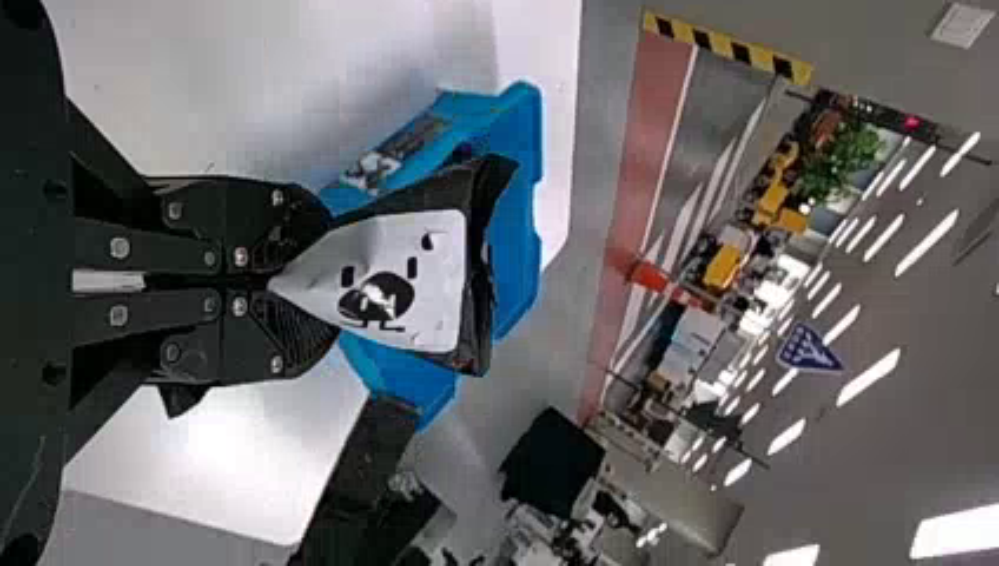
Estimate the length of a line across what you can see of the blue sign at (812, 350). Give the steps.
True span: about 34.3 cm
Opposite edges: (808, 371), (816, 334)
Span in the image = sqrt((816 - 808)^2 + (371 - 334)^2) = 38 px
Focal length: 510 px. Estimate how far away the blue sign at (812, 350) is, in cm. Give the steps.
Depth = focal length * true span / span in the image = 510 * 34.3 / 38 = 460.3 cm
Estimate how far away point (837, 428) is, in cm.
516.0
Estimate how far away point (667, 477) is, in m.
7.277
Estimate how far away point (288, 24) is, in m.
0.294
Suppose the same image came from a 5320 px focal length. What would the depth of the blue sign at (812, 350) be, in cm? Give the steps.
Depth = focal length * true span / span in the image = 5320 * 34.3 / 38 = 4802.0 cm
